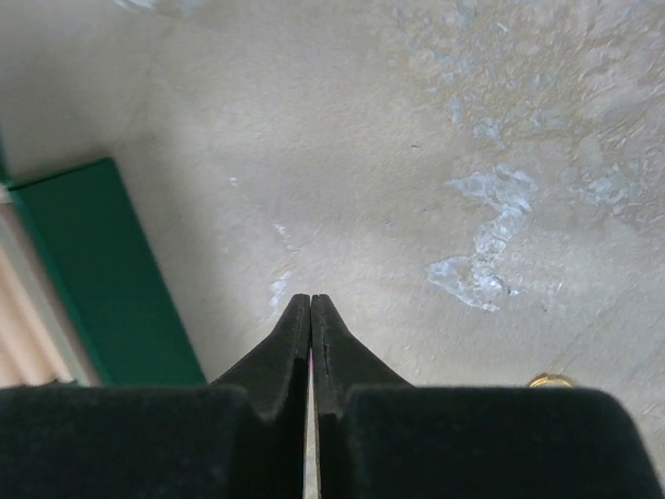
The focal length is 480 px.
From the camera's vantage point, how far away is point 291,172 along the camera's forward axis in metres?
0.193

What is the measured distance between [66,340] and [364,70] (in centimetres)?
14.3

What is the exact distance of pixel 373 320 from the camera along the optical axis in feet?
0.688

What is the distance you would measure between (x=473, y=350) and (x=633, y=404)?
7.0 cm

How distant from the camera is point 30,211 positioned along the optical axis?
0.506 ft

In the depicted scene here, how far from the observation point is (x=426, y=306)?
20.4cm

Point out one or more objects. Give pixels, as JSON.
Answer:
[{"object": "gold hoop", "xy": [551, 380]}]

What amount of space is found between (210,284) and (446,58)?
13.6cm

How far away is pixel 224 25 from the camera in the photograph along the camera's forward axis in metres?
0.177

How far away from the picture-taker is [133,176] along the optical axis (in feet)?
0.669

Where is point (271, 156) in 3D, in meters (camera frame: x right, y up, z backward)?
(-0.025, 0.037, -0.192)

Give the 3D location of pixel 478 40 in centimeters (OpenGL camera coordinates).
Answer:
(5.0, 7.2, -16.6)

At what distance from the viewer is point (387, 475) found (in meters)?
0.031

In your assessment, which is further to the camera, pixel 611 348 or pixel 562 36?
pixel 611 348

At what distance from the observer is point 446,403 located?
0.111ft

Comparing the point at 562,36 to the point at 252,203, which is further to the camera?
the point at 252,203

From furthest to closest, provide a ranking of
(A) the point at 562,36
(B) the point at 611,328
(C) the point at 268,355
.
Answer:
(B) the point at 611,328 → (A) the point at 562,36 → (C) the point at 268,355

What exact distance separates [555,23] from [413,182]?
0.070 m
